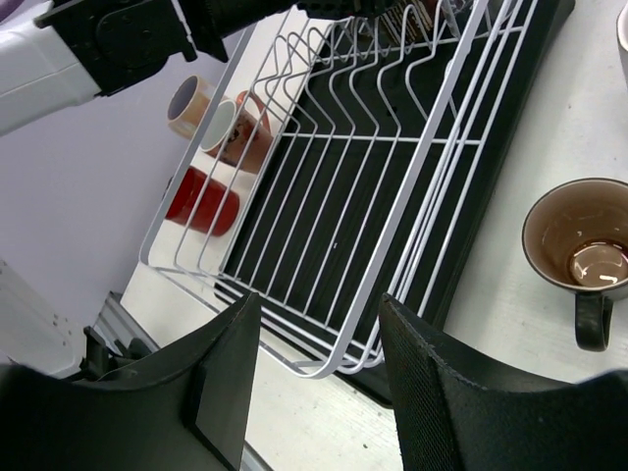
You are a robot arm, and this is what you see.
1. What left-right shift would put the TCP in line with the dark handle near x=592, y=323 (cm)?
14.9 right
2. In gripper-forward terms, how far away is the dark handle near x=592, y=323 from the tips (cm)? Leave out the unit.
1.7
